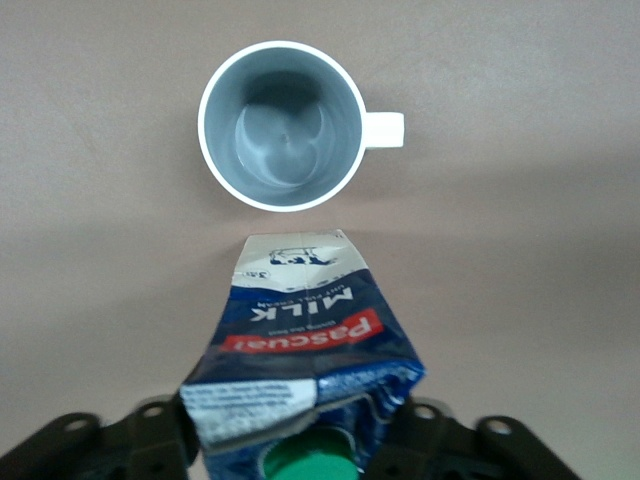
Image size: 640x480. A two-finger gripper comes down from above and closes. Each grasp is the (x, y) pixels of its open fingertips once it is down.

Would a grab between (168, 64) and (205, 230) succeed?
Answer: No

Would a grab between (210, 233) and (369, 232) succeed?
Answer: No

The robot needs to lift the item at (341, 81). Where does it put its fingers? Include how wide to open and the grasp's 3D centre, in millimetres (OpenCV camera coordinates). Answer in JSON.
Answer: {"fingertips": [[233, 202], [365, 102]], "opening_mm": 90, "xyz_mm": [-13, -50, 211]}

